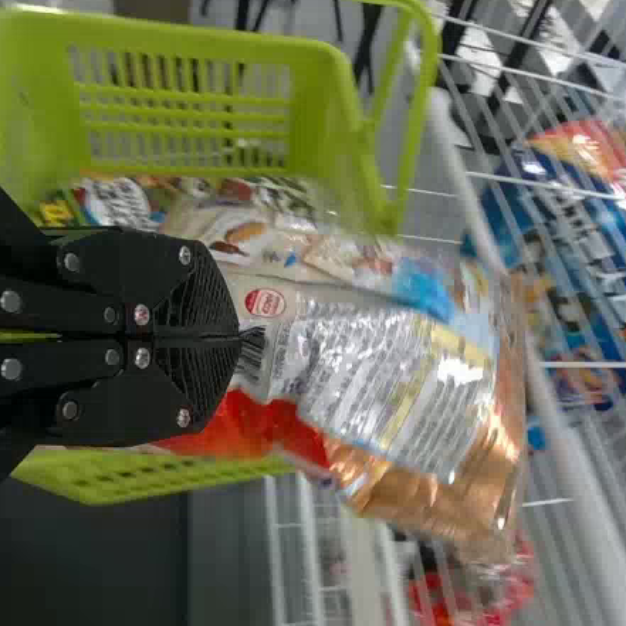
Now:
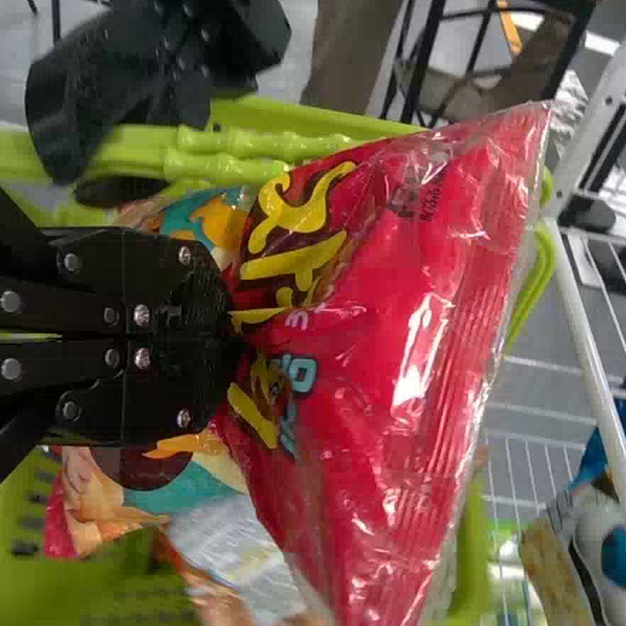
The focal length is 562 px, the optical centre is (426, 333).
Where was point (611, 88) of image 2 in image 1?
out of view
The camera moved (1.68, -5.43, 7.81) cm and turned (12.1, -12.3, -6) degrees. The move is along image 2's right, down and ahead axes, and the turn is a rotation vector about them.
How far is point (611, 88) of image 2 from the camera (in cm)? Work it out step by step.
Same point in image 1: out of view, so can't triangulate
Estimated depth ~ 36.9 cm
